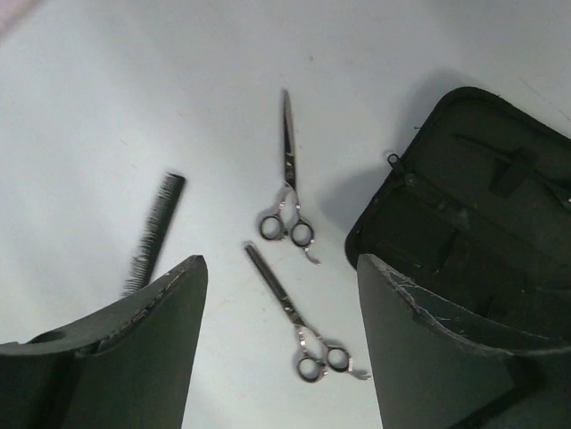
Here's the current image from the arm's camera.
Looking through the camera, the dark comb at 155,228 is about 15.7 inches away.
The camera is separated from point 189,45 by 15.7 inches.
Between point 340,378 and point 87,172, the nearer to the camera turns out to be point 340,378.
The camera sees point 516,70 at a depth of 13.1 inches.
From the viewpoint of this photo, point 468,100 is 12.6 inches away.
